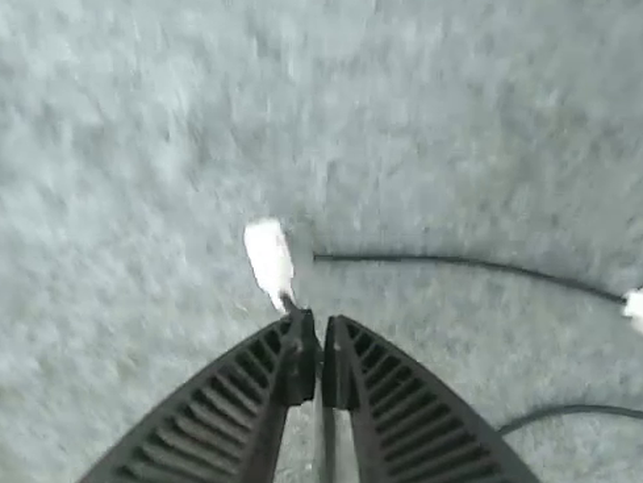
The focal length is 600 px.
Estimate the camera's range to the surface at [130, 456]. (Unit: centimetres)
9 centimetres.
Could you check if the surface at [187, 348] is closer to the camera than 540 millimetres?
Yes.
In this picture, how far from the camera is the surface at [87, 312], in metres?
0.25 metres.
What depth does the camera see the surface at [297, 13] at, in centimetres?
24 centimetres.
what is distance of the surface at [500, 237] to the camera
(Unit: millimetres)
235 millimetres.
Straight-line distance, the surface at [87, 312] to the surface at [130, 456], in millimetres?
171 millimetres.
